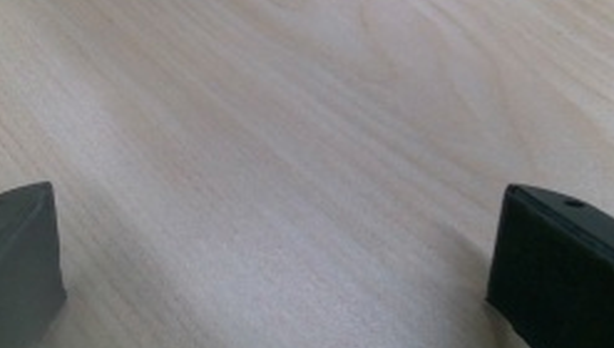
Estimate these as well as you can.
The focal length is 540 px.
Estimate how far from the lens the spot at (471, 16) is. 5.6 in
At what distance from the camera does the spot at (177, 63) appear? 4.9 in
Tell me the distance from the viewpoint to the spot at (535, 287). 3.3 in
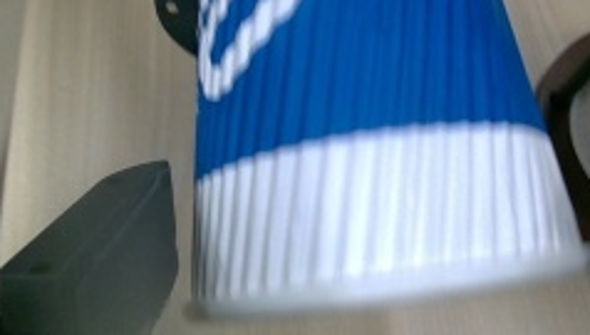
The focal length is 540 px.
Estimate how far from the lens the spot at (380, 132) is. 3.0 in
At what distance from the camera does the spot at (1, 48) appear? 11.8 in
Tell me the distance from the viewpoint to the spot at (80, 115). 8.5 in
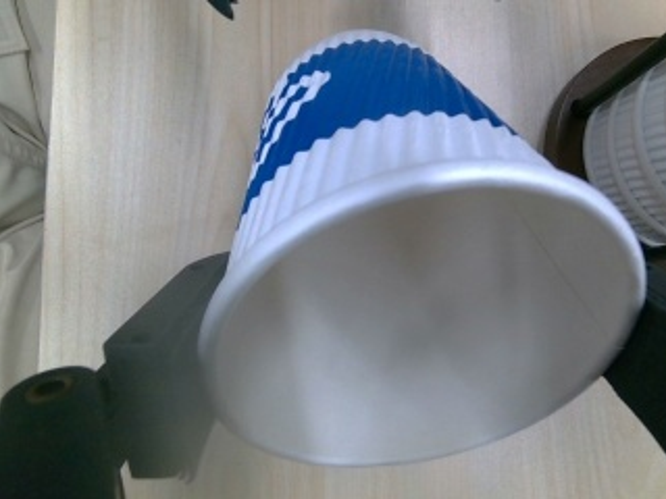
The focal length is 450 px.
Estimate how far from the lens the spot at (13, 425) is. 2.2 in
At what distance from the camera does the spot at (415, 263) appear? 3.7 in
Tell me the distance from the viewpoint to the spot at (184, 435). 2.7 in
